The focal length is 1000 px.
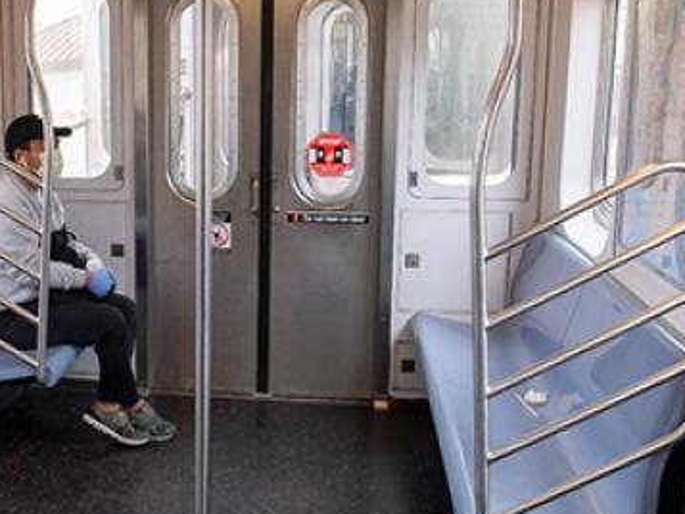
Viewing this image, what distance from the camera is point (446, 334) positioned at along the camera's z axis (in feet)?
16.8

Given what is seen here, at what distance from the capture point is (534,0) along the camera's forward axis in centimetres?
520

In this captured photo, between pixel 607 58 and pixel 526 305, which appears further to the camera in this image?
pixel 607 58

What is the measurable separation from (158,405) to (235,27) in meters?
2.12

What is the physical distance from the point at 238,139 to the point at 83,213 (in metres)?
0.97

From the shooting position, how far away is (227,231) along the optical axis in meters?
5.52

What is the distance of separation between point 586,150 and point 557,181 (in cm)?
20

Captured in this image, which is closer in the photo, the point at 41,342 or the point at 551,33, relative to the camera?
the point at 41,342

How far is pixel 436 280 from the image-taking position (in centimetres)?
548

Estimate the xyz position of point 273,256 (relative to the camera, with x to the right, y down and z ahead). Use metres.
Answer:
(-0.39, -0.01, 5.56)

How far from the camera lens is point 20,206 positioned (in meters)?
4.59

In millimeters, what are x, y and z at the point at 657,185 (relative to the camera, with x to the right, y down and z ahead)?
(1126, -263, 3788)

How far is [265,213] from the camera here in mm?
5488

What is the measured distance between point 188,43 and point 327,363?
1948 millimetres

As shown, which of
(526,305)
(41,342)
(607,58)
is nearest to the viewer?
(526,305)

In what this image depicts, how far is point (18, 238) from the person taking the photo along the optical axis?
14.8ft

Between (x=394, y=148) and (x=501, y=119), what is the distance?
0.60 m

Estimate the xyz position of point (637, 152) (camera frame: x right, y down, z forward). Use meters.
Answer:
(1.15, -0.41, 4.11)

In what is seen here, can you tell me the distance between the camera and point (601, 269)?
286 centimetres

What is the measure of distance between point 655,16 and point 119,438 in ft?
9.97

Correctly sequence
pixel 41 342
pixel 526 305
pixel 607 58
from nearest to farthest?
pixel 526 305
pixel 41 342
pixel 607 58

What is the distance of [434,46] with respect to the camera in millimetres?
5301
